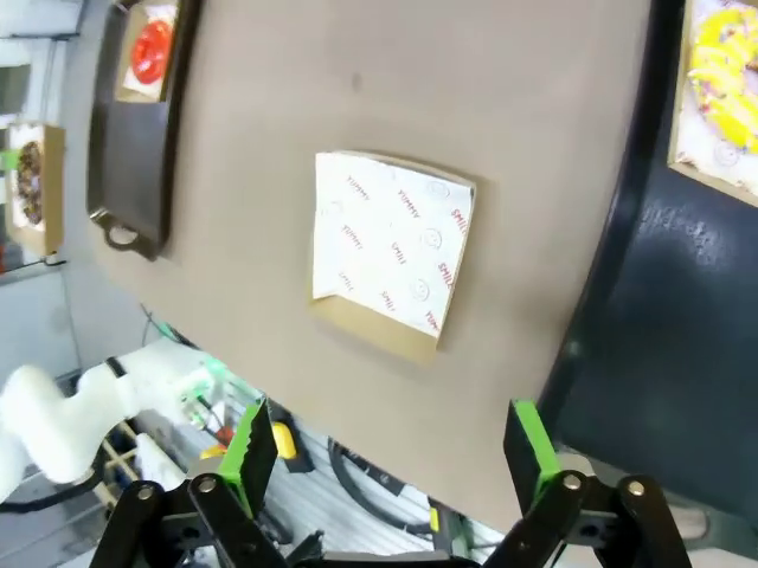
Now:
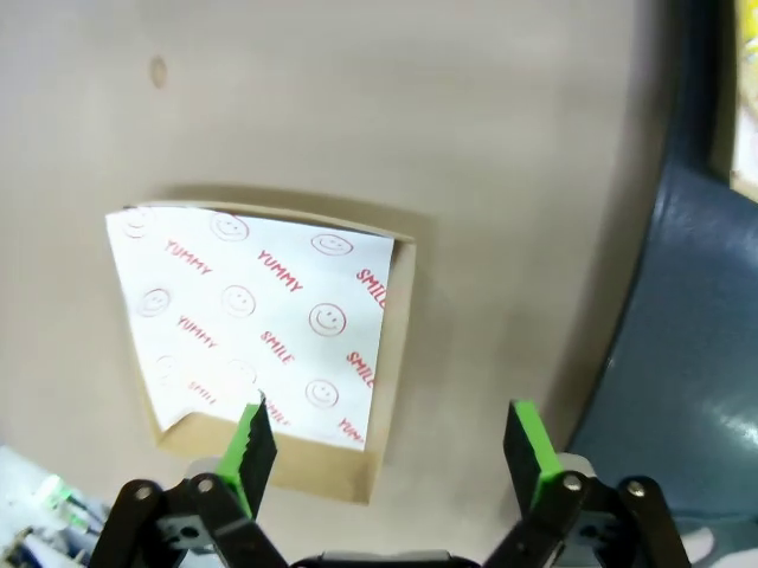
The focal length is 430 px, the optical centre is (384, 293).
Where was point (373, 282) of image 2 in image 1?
[460, 218]
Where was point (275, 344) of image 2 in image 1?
[398, 252]
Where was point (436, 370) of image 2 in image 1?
[492, 286]
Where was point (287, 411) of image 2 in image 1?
[396, 300]
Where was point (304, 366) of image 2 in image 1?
[412, 269]
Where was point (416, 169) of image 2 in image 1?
[492, 156]
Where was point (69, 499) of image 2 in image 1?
[198, 398]
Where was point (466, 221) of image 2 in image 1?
[518, 189]
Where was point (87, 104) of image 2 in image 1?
[309, 94]
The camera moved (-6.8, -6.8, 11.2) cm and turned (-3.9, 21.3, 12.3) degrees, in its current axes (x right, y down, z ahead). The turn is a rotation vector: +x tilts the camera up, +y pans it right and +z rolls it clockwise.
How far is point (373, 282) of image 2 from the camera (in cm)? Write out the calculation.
Match in image 1: (460, 218)
Lens distortion: small
With the camera's turn undone = (460, 218) rotated by (3.9, -21.3, -12.3) degrees = (278, 189)
Shift in x = 278 - 373 = -95 px
Pixels from centre = 278 - 384 = -106 px
Depth = (focal length · move right - pixels from centre · move ahead) / shift = (430 · (-6.8) - (-106) · 11.2) / (-95) = (-2924 - (-1187.2)) / (-95) = -1736.8 / (-95) = 18.3 cm
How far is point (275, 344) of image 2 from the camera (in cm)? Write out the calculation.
Match in image 1: (398, 252)
Lens distortion: small
With the camera's turn undone = (398, 252) rotated by (3.9, -21.3, -12.3) degrees = (219, 234)
Shift in y = 234 - 344 = -110 px
Pixels from centre = 234 - 293 = -59 px
Depth = (focal length · move down - pixels from centre · move ahead) / shift = (430 · (-6.8) - (-59) · 11.2) / (-110) = (-2924 - (-660.8)) / (-110) = -2263.2 / (-110) = 20.6 cm
